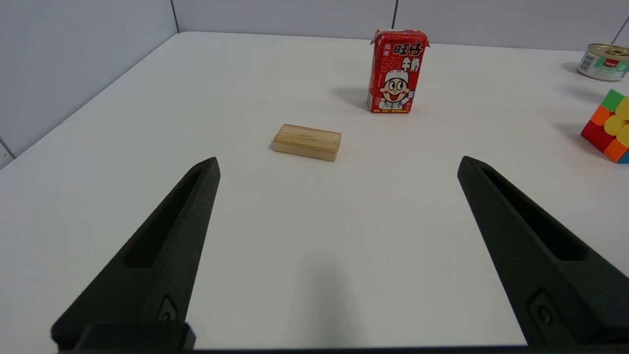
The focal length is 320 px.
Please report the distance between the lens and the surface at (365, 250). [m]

0.227

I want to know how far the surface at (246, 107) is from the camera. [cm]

38.0

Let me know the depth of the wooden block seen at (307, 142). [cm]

30.0

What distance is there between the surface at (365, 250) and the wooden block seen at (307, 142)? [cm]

12.1

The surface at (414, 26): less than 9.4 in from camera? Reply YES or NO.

NO.

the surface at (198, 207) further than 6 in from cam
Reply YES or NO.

NO.

